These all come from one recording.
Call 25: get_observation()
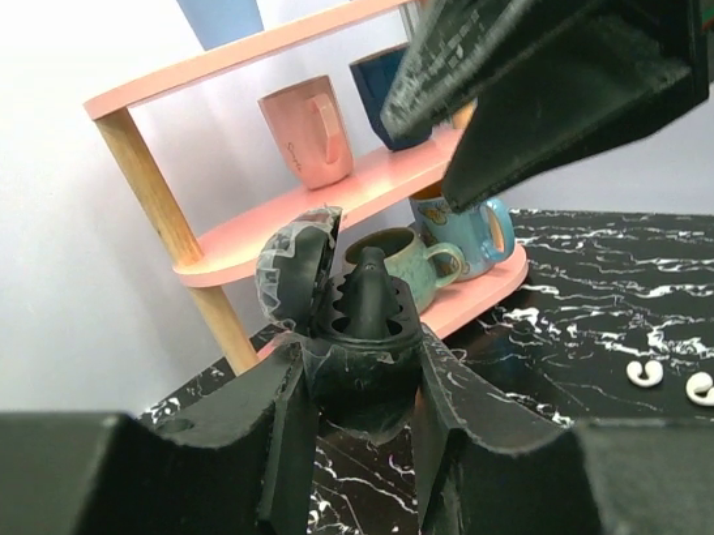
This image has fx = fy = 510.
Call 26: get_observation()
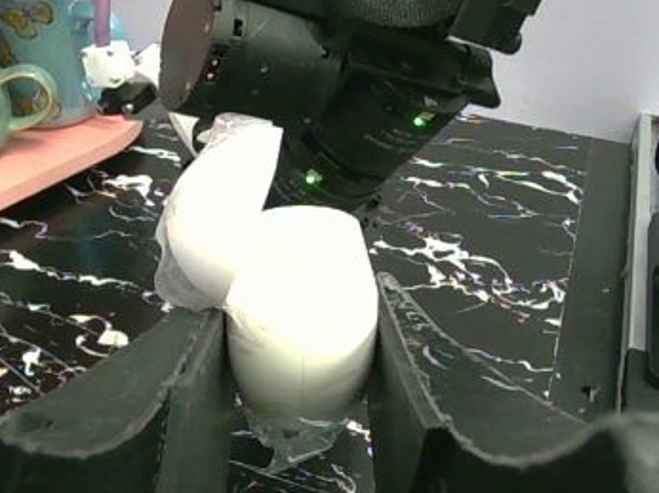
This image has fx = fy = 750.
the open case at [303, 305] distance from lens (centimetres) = 11
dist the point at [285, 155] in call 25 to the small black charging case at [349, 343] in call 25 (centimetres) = 49
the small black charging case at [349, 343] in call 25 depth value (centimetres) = 11
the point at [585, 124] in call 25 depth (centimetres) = 15
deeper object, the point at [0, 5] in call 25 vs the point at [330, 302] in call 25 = point at [0, 5] in call 25
